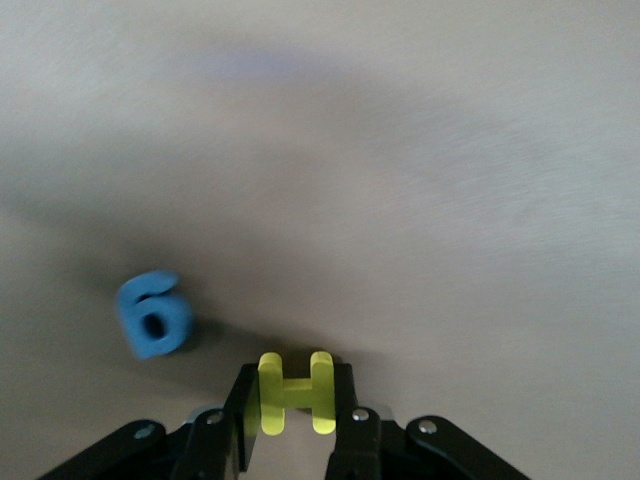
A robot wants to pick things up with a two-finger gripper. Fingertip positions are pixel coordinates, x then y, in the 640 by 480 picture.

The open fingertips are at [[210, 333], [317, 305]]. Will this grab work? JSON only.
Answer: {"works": false, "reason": "misses"}

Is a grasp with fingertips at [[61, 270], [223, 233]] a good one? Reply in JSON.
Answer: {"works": false, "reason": "slips"}

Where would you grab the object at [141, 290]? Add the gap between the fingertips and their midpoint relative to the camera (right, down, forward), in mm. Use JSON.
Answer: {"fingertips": [[107, 325], [209, 295]], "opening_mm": 45, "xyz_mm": [-67, 28, 157]}

